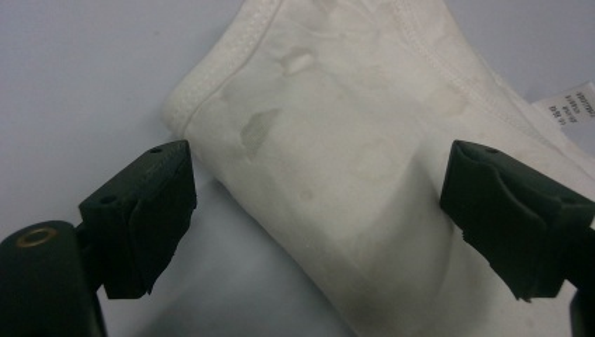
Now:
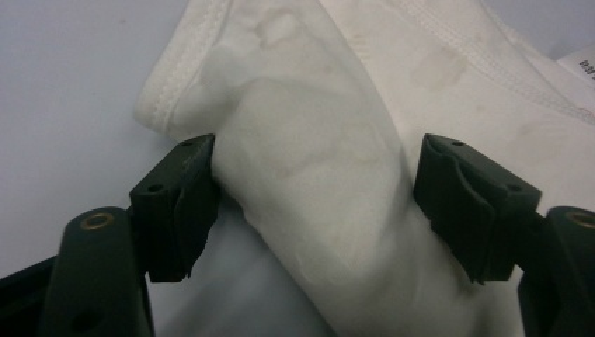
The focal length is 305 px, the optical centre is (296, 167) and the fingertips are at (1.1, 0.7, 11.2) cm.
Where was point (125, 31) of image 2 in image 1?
[158, 41]
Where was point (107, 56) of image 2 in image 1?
[138, 63]
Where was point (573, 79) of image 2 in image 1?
[545, 120]
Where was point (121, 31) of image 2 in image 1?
[153, 41]
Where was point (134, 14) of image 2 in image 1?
[166, 26]
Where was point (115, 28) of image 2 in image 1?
[148, 38]
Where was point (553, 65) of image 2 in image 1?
[530, 107]
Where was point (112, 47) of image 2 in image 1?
[144, 54]
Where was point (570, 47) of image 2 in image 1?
[540, 94]
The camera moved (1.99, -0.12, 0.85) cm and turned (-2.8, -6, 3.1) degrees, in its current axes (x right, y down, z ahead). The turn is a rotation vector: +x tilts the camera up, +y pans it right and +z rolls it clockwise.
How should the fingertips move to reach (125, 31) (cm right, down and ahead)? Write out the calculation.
Same point in image 1: (158, 41)
Lens distortion: small
Without the rotation = (158, 41) rotated by (2.8, 6, -3.1) degrees = (186, 36)
Parallax in x = 186 - 125 = 61 px
Pixels from centre = 186 - 296 = -110 px
Depth = (focal length × move right - pixels from centre × move ahead) / parallax = (305 × 1.99 - (-110) × 0.85) / 61 = (606.95 - (-93.5)) / 61 = 700.45 / 61 = 11.5 cm
Right of the camera = (x - centre x) × depth / focal length = (125 - 296) × 11.5 / 305 = -6.4 cm
Down from the camera = (y - centre y) × depth / focal length = (31 - 167) × 11.5 / 305 = -5.1 cm
Offset = (right, down, depth) - fingertips = (-6.4, -5.1, 11.5) - (1.1, 0.7, 11.2) = (-7.5, -5.8, 0.3) cm
If I closed now, would that point be between the fingertips? no
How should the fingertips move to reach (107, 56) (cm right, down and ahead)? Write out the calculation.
Same point in image 1: (138, 63)
Lens distortion: small
Without the rotation = (138, 63) rotated by (2.8, 6, -3.1) degrees = (169, 59)
Parallax in x = 169 - 107 = 62 px
Pixels from centre = 169 - 296 = -127 px
Depth = (focal length × move right - pixels from centre × move ahead) / parallax = (305 × 1.99 - (-127) × 0.85) / 62 = (606.95 - (-107.95)) / 62 = 714.9 / 62 = 11.5 cm
Right of the camera = (x - centre x) × depth / focal length = (107 - 296) × 11.5 / 305 = -7.1 cm
Down from the camera = (y - centre y) × depth / focal length = (56 - 167) × 11.5 / 305 = -4.2 cm
Offset = (right, down, depth) - fingertips = (-7.1, -4.2, 11.5) - (1.1, 0.7, 11.2) = (-8.2, -4.9, 0.3) cm
If I closed now, would that point be between the fingertips? no
